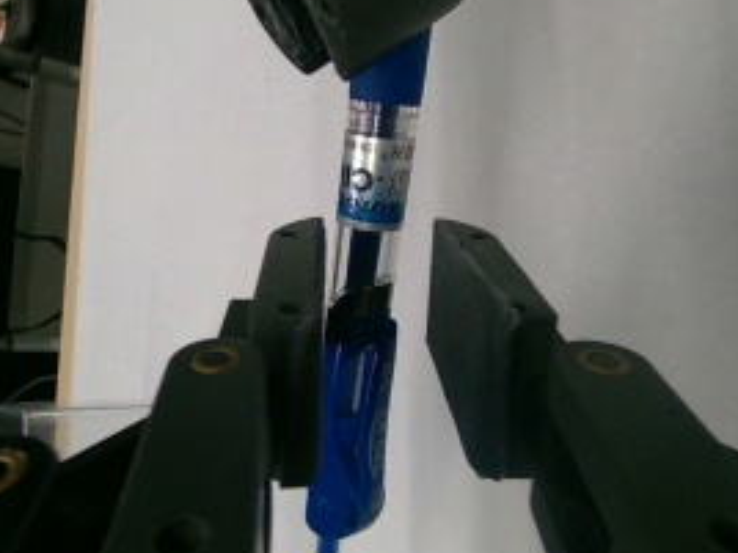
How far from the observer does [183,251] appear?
290mm

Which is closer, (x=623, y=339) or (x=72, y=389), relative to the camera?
(x=623, y=339)

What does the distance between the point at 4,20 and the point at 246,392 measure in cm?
203.8

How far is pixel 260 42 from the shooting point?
10.17 inches

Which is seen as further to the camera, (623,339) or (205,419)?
(623,339)

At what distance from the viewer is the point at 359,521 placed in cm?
11.1

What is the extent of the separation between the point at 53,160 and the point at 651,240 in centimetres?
166.4

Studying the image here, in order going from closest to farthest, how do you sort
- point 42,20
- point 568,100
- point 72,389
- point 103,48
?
point 568,100 → point 72,389 → point 103,48 → point 42,20

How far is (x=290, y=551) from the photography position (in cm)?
21.0

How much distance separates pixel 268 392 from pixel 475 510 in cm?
10.6

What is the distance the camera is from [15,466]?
59 mm

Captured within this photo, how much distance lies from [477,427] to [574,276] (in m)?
0.075

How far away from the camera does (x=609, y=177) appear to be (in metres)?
0.142

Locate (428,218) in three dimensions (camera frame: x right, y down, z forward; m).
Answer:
(0.018, -0.017, 0.181)

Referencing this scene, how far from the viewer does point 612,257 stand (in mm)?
140

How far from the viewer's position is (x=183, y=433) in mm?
60

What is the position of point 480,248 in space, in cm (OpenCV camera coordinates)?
(1.7, -0.4, 9.1)

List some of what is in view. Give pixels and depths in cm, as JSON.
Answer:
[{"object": "blue pen", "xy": [375, 276], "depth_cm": 9.1}]
